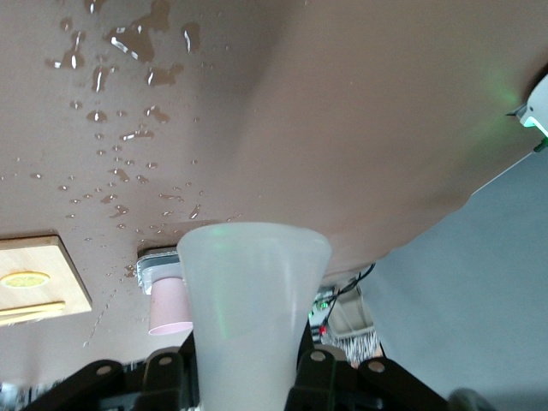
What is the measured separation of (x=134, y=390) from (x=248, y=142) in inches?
12.17

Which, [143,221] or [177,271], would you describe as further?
[177,271]

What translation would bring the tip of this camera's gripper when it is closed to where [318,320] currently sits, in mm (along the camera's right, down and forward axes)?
(169, 360, 1055)

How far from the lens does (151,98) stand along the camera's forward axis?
0.294m

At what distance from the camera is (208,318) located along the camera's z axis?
0.424 feet

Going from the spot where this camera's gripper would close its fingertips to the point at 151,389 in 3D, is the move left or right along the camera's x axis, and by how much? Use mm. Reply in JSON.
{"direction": "left", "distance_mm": 26}

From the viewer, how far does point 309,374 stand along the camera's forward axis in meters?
0.105

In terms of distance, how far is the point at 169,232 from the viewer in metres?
0.525

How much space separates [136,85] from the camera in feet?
0.912

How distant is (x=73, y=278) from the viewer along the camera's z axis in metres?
0.536

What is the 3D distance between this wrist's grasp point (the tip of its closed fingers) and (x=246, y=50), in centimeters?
22.3

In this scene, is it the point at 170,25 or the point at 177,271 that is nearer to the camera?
the point at 170,25

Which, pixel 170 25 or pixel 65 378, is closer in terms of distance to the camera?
pixel 170 25

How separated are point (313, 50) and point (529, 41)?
0.842 ft

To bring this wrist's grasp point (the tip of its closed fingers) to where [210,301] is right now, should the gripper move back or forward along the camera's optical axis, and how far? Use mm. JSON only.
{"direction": "back", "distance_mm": 34}

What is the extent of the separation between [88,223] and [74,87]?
0.231 metres

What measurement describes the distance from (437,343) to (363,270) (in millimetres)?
854

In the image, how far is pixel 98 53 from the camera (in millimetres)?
246

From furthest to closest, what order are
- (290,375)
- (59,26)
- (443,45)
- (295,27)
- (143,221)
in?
1. (143,221)
2. (443,45)
3. (295,27)
4. (59,26)
5. (290,375)

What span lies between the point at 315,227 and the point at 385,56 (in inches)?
15.81

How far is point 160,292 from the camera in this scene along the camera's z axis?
1.861 ft

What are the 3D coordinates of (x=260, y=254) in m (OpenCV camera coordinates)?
(-0.006, 0.018, 0.127)

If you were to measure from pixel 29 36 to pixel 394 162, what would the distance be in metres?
0.468

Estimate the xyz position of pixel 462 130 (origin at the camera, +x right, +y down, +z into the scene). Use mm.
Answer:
(280, -115, 494)

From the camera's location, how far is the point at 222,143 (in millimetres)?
374

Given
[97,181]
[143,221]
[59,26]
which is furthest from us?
[143,221]

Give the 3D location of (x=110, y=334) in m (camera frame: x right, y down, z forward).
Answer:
(-0.504, 0.390, 1.004)
